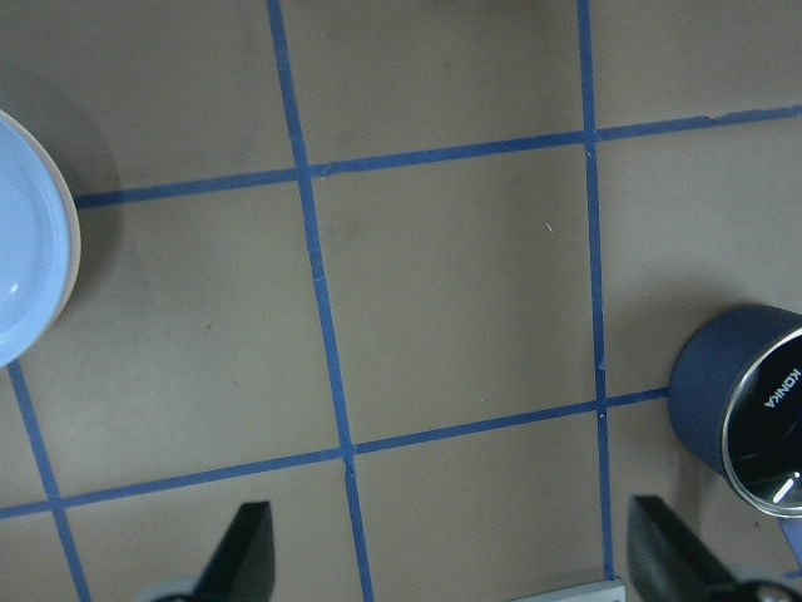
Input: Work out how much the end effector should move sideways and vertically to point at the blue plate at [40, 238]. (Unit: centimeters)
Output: Left by 28.4 cm and up by 7.9 cm.
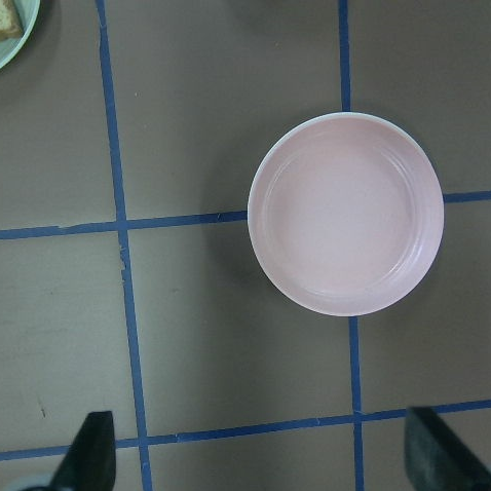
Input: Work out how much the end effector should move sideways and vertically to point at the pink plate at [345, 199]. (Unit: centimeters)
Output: Right by 12.2 cm and up by 7.2 cm.
